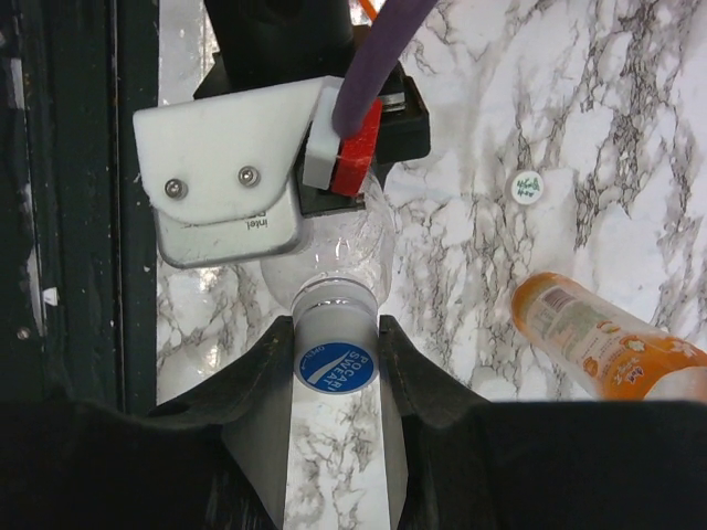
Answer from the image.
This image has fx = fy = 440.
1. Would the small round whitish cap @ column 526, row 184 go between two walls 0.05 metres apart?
Yes.
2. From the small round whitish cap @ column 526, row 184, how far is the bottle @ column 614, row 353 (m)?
It comes to 0.162 metres.
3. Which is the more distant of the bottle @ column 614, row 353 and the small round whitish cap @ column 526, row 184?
Looks like the small round whitish cap.
